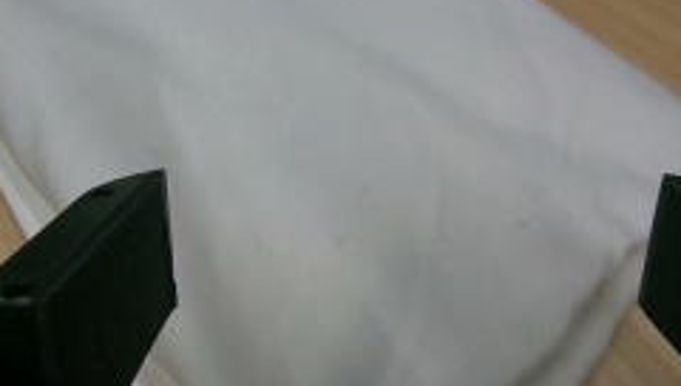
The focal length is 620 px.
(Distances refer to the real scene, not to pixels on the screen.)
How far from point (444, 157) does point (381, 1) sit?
0.075m

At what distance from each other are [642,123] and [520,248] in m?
0.064

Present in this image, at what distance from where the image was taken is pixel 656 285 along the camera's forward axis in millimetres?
95

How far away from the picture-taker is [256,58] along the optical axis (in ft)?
0.690

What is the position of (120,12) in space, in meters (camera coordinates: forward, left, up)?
(0.218, 0.078, 0.064)

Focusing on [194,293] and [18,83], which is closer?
[194,293]

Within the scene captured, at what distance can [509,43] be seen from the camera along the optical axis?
0.217 metres

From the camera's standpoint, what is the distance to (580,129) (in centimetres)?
19.4

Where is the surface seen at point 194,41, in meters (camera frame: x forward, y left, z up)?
(0.213, 0.051, 0.053)

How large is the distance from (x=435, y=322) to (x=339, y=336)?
0.025 meters

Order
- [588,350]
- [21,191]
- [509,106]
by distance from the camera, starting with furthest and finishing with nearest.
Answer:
[509,106]
[21,191]
[588,350]

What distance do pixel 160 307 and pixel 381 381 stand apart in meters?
0.074

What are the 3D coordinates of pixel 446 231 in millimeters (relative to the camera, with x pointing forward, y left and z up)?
(174, -30, -11)

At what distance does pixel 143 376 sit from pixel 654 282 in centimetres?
11.3

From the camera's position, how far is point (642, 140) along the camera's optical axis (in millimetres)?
190

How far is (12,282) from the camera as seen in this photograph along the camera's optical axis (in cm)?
6.7

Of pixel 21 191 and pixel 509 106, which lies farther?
pixel 509 106

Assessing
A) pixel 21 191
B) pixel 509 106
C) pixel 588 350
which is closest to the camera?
pixel 588 350

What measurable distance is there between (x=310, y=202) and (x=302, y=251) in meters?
0.016

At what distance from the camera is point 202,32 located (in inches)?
8.48

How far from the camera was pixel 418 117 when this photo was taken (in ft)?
0.649

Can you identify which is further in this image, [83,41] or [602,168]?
[83,41]

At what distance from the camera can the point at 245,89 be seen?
7.97 inches
